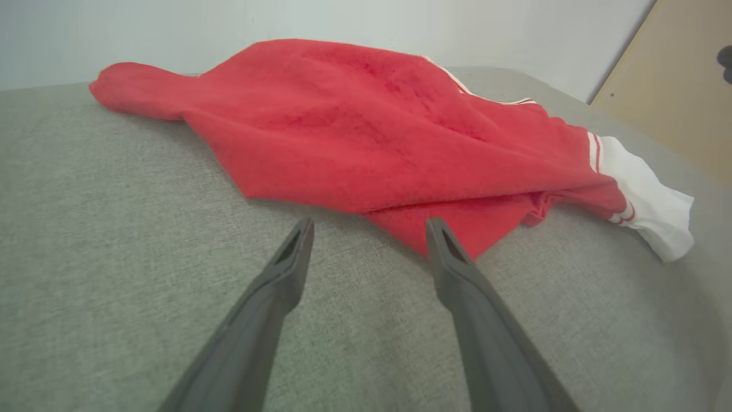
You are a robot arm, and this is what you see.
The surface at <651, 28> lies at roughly 85 centimeters from the camera.
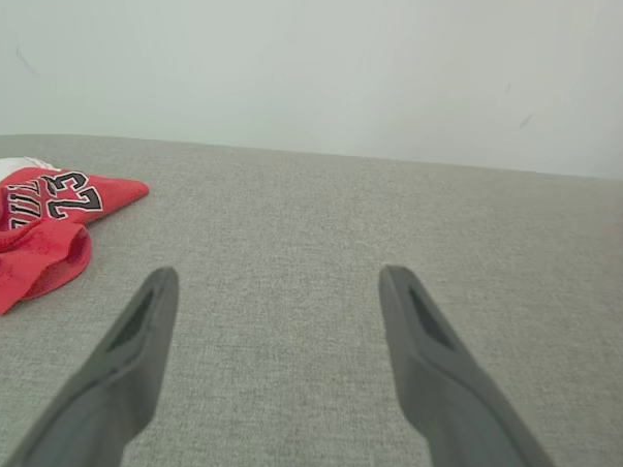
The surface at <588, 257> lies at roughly 32 centimeters from the camera.
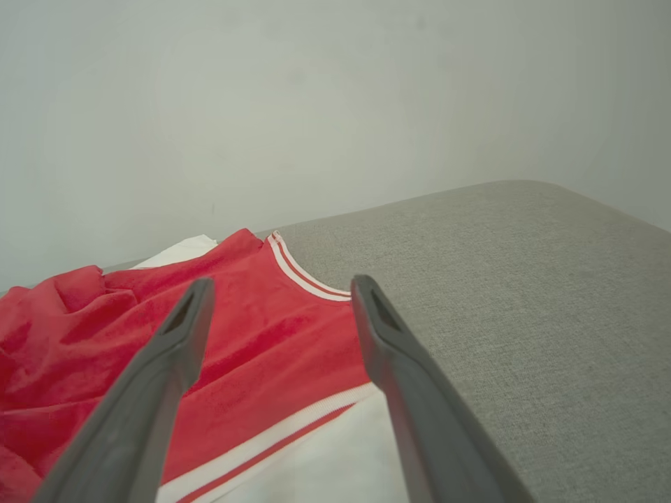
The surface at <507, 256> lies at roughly 31 centimeters from the camera.
